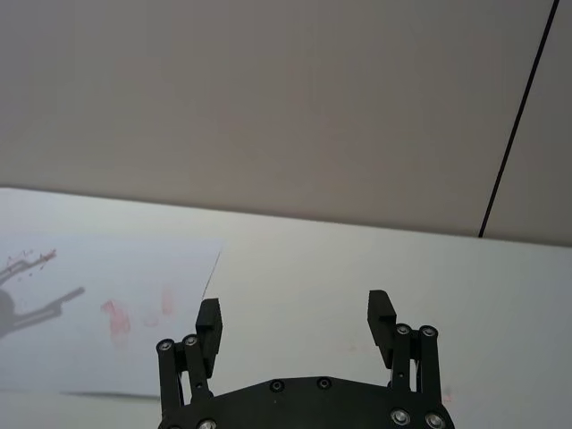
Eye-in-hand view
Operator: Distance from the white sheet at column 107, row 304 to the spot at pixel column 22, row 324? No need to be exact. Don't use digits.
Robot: eight centimetres
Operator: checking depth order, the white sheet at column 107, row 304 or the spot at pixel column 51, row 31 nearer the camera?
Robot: the white sheet at column 107, row 304
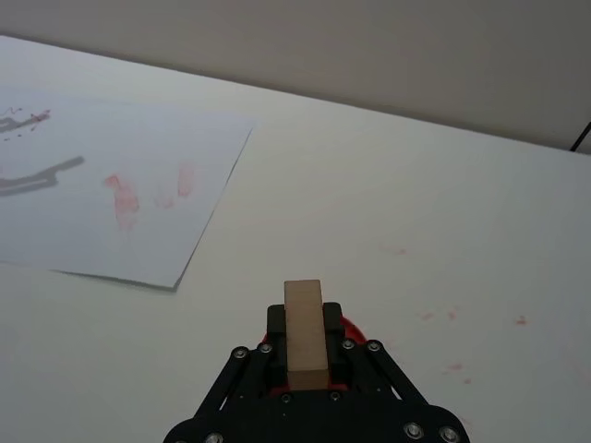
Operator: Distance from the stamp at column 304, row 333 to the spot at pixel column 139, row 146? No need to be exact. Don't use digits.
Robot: twenty-five centimetres
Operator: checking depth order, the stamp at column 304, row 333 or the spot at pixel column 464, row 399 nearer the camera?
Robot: the stamp at column 304, row 333
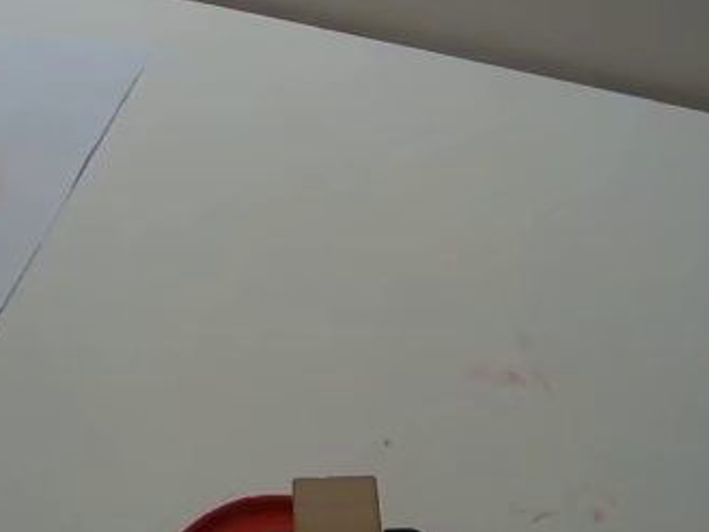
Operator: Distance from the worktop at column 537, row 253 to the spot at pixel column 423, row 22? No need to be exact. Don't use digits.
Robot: fifteen centimetres
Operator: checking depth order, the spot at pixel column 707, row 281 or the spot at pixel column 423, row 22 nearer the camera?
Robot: the spot at pixel column 707, row 281
